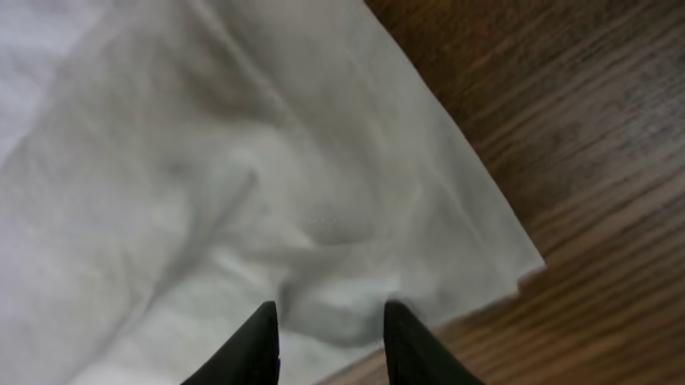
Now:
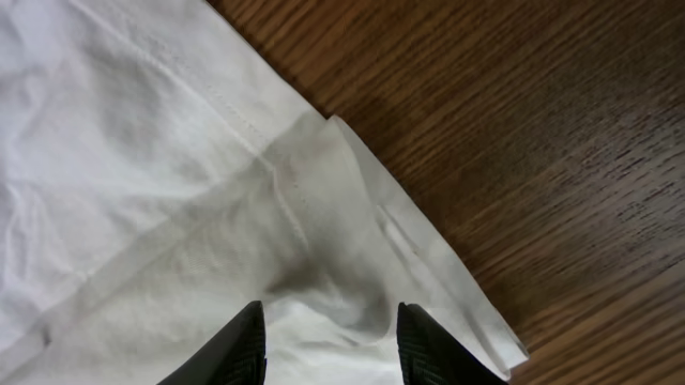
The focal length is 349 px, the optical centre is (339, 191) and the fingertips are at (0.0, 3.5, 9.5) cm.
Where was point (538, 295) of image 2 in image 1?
[554, 183]
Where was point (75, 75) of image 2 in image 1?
out of view
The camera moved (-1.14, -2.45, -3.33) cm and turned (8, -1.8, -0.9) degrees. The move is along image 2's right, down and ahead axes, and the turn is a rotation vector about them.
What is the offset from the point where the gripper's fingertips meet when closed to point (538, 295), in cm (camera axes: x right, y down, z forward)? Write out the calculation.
In image 1: (554, 183)
Lens distortion: small
Corrected for the turn = (554, 183) rotated by (-8, 1.8, 0.9) degrees = (571, 236)
Shift in y = 236 - 295 = -59 px
Pixels from centre = 236 - 191 = 45 px
Depth = (focal length * move down - pixels from centre * move ahead) / shift = (349 * (-2.45) - 45 * (-3.33)) / (-59) = (-855.05 - (-149.85)) / (-59) = -705.2 / (-59) = 12.0 cm
Right of the camera = (x - centre x) * depth / focal length = (538 - 339) * 12.0 / 349 = 6.8 cm
Down from the camera = (y - centre y) * depth / focal length = (295 - 191) * 12.0 / 349 = 3.6 cm
From the fingertips = (right, down, depth) - fingertips = (6.8, 3.6, 12.0) - (0.0, 3.5, 9.5) = (6.8, 0.1, 2.5) cm
Between the fingers? no
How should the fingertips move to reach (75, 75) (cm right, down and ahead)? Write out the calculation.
In image 1: out of view, so can't triangulate
Estimated depth: about 11.9 cm
Right of the camera = (x - centre x) * depth / focal length = (75 - 339) * 11.9 / 349 = -9.0 cm
Down from the camera = (y - centre y) * depth / focal length = (75 - 191) * 11.9 / 349 = -4.0 cm
From the fingertips = (right, down, depth) - fingertips = (-9.0, -4.0, 11.9) - (0.0, 3.5, 9.5) = (-9.0, -7.5, 2.4) cm
Between the fingers? no
